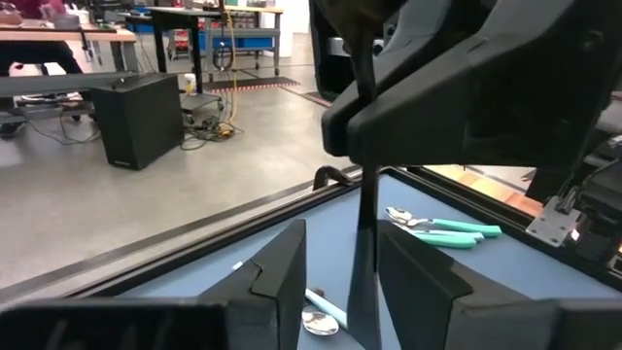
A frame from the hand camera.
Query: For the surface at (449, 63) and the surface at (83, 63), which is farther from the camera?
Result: surface at (83, 63)
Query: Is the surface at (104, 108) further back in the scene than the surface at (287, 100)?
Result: no
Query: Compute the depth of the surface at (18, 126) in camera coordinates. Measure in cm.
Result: 261
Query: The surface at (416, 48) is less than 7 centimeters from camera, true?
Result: no
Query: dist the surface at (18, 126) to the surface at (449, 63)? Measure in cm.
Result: 358
